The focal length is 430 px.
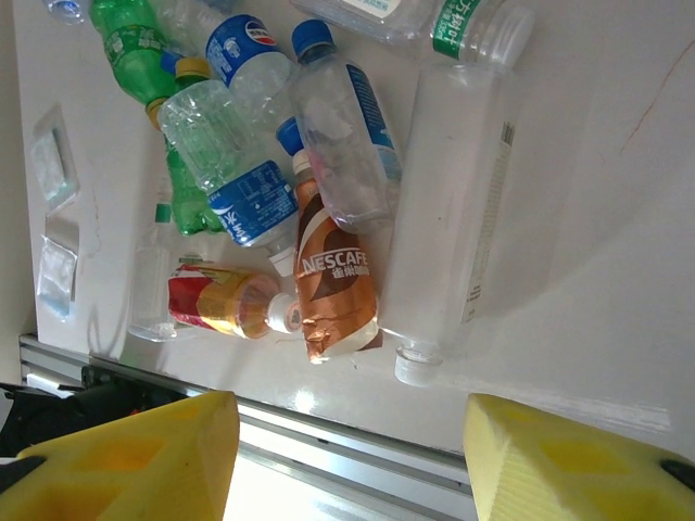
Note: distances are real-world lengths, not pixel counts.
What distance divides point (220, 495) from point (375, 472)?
31.0 cm

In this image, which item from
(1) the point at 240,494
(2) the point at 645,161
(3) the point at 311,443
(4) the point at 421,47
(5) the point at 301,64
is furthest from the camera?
(1) the point at 240,494

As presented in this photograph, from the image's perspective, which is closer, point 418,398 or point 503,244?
point 503,244

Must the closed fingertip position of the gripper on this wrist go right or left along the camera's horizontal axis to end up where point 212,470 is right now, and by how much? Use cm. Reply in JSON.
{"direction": "left", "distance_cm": 2.6}

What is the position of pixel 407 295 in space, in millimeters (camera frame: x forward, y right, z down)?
(271, 39, 22)

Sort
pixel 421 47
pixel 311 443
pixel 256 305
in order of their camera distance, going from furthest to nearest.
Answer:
pixel 311 443 > pixel 256 305 > pixel 421 47

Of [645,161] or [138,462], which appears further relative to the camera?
[645,161]

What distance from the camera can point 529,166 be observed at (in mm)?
277

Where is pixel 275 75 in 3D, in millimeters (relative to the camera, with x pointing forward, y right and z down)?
(333, -55, -145)

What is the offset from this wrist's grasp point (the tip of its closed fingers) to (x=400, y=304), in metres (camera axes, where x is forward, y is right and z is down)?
(0.180, 0.034, -0.005)

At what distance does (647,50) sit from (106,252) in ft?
1.920

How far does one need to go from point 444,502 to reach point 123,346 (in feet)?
1.420

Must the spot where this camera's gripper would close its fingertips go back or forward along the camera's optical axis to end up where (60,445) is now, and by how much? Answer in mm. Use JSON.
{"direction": "back", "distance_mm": 26}

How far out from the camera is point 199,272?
38.7 centimetres

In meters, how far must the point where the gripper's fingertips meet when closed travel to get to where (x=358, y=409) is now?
0.285

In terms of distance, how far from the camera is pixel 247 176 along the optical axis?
0.327 metres

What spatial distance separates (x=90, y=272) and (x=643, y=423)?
0.624 meters

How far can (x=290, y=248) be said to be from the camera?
0.352 m

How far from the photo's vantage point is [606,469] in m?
0.067

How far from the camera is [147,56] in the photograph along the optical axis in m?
0.409

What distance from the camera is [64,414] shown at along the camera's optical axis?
453mm

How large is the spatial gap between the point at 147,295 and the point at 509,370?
33.3 cm

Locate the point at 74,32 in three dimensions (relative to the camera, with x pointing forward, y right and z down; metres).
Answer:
(0.556, -0.357, -0.301)

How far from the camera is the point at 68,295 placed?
0.608 m

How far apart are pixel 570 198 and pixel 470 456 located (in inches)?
8.84

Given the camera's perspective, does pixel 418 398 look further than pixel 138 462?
Yes

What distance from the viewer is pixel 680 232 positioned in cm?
23.8
